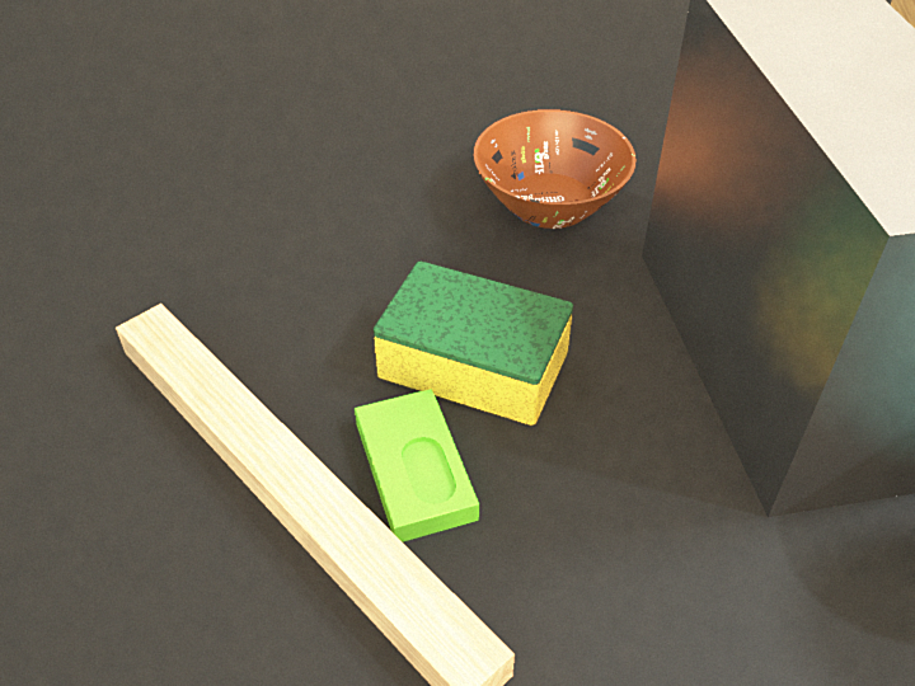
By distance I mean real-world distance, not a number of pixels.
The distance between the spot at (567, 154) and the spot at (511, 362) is 0.20 m.
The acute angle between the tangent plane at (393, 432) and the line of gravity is 90 deg.
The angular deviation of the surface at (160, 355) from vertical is 90 deg.
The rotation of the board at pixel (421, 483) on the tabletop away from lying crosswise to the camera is 72 deg.
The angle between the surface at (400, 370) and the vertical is 0 deg.
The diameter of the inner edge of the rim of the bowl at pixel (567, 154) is 0.09 m.
